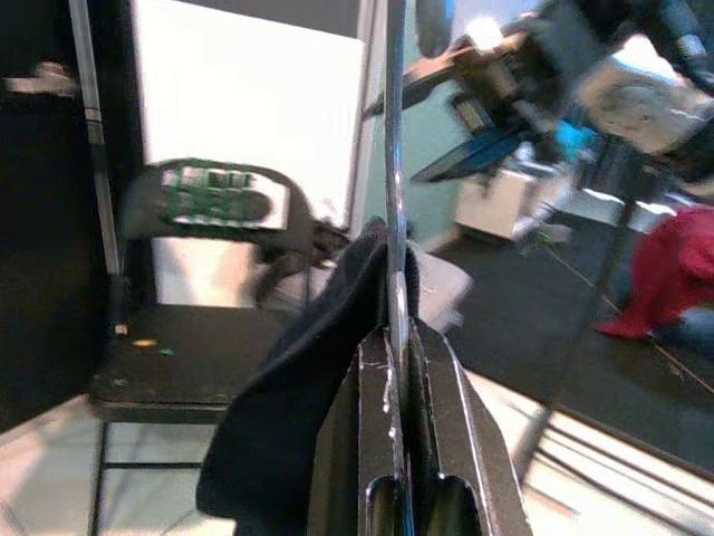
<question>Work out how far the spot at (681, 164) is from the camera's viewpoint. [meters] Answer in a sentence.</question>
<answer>That's 0.293 meters.</answer>
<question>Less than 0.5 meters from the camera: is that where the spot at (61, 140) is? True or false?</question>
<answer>false</answer>
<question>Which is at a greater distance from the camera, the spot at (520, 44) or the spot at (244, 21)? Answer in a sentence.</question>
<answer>That's the spot at (244, 21).</answer>
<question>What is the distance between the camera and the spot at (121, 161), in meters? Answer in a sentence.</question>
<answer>I'd say 0.931 meters.</answer>
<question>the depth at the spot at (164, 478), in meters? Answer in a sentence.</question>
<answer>I'd estimate 0.907 meters.</answer>
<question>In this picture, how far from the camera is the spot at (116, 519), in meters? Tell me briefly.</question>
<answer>0.830 meters from the camera.</answer>
